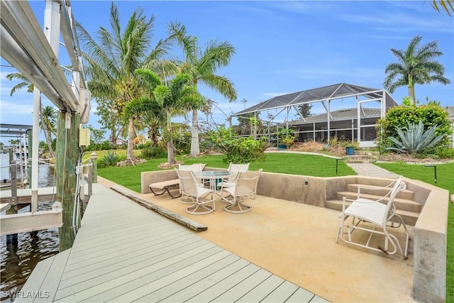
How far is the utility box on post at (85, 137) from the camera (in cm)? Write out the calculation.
Endpoints: (84, 128), (84, 146)
Real size ≈ 34.8 cm
Size in the image = 146 − 128 = 18 px
Focal length ≈ 220 px
Depth = focal length × real size ÷ size in the image = 220 × 34.8 ÷ 18 = 425.3 cm
